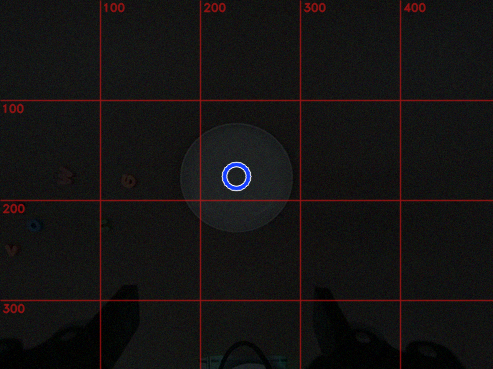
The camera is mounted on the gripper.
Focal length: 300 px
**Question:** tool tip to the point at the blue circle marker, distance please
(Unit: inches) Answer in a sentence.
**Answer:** The gap between the jaw tips and the point at the blue circle marker is about 15.3 in.

